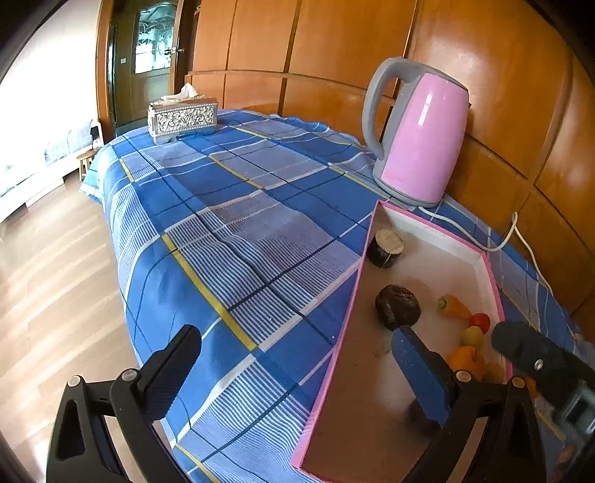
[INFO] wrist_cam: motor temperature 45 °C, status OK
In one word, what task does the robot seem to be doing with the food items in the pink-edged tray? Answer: Sorting
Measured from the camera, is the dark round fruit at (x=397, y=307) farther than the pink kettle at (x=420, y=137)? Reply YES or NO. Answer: NO
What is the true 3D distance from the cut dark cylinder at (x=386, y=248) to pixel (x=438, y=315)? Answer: 93 millimetres
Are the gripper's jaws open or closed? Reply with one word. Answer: Open
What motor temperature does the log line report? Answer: The log line reports a motor temperature of 45 °C.
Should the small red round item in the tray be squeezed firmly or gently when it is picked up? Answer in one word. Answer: Gently
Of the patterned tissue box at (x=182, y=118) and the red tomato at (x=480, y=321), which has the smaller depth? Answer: The red tomato
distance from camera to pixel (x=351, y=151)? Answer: 483 millimetres
